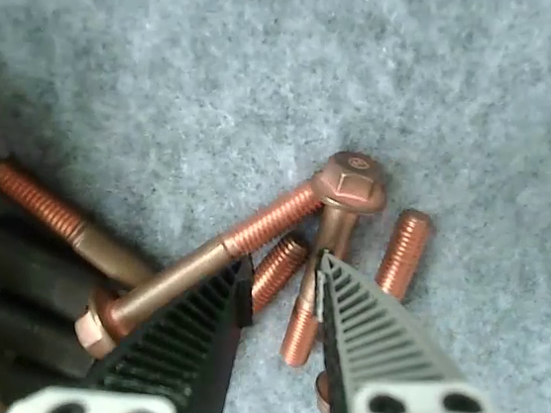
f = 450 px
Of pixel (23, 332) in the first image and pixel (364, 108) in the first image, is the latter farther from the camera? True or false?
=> False
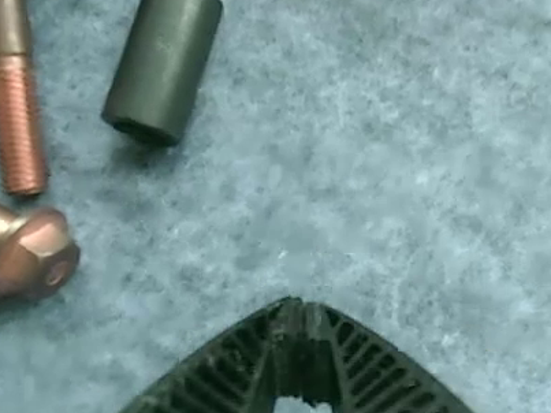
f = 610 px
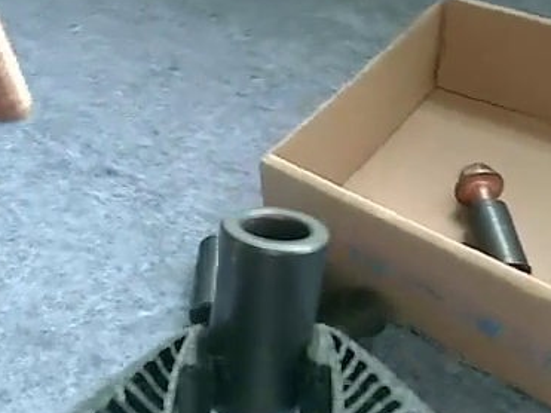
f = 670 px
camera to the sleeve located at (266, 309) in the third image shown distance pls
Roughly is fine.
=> 10 cm
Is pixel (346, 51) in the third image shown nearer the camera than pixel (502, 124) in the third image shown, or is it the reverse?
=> Pixel (502, 124) in the third image shown
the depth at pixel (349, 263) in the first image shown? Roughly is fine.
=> 13 cm
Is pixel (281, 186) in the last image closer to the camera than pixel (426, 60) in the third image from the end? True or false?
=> False
